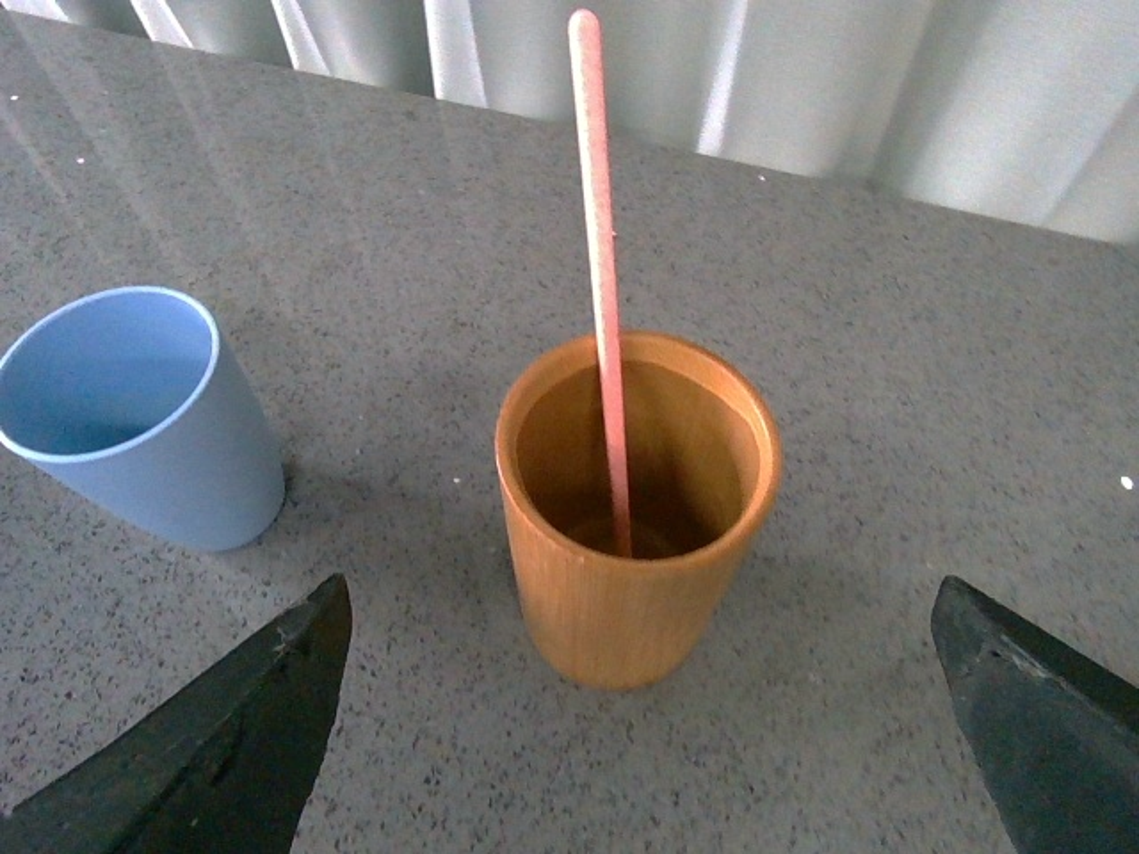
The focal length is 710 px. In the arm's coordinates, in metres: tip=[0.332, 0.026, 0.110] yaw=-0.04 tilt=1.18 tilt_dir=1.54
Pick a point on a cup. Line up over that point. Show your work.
Cup: at (129, 401)
Spot straight below the gripper: (599, 830)
Gap right in the image ~ -0.196 m
Gap up in the image ~ 0.145 m
Image right, in the arm's axes = (cos(yaw), sin(yaw)) = (cos(-0.04), sin(-0.04)) = (0.999, -0.040)
Image up, in the arm's axes = (-sin(yaw), cos(yaw)) = (0.040, 0.999)
Move = gap right * image right + gap up * image up = -0.196 * (0.999, -0.040) + 0.145 * (0.040, 0.999) = (-0.190, 0.153) m
Goal = tip + move = (0.332, 0.026) + (-0.190, 0.153) = (0.142, 0.179) m
Distance to move = sqrt((-0.190)**2 + 0.153**2) = 0.244 m
Lined up before the move (within 0.02 m)? 0.244 >= 0.02, so no
